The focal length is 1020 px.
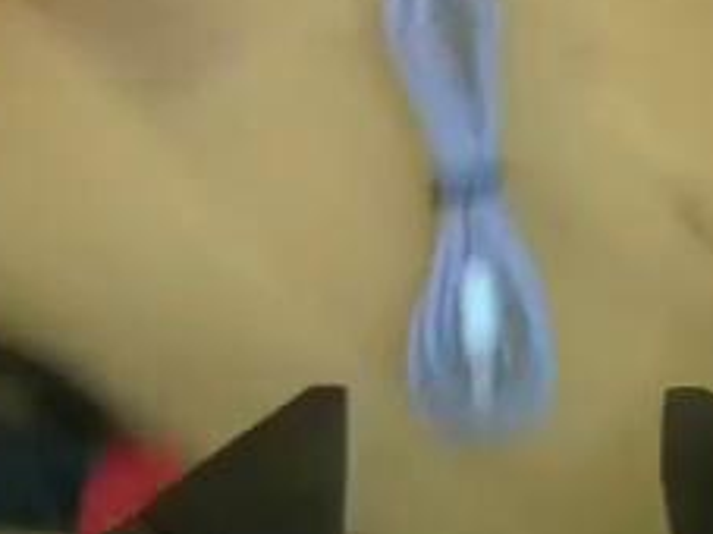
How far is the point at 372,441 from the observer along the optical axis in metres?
0.242

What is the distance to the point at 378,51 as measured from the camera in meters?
0.235

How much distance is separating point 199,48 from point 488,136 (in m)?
0.068

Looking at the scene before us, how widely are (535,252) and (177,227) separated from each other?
84 millimetres

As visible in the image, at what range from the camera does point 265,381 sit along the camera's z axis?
0.238m

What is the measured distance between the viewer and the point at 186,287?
23.5cm

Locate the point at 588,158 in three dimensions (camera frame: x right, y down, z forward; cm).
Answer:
(5.6, -2.6, 24.3)

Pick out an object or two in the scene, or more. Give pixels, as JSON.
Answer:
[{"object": "white cable", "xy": [460, 274]}]

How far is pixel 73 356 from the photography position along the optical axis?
0.766 feet

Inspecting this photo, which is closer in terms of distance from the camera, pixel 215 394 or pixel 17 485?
pixel 17 485

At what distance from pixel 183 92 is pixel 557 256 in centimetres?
9.5

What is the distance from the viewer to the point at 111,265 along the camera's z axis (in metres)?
0.233

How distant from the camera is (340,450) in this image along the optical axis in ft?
0.317

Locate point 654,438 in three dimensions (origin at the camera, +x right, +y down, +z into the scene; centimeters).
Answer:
(7.4, 4.2, 24.8)

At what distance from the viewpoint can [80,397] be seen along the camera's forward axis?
21.9 cm

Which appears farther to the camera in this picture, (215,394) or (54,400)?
(215,394)

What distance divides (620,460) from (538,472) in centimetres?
2.1
